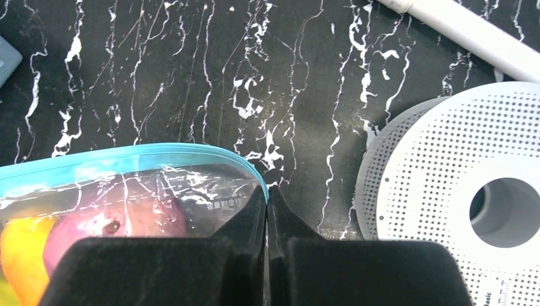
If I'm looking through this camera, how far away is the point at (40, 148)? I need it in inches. 11 in.
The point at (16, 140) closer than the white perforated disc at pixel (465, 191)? No.
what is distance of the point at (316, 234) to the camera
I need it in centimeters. 8 cm.
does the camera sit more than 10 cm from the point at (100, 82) Yes.
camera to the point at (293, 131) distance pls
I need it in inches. 11 in.
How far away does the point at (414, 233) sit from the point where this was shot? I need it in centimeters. 21 cm.
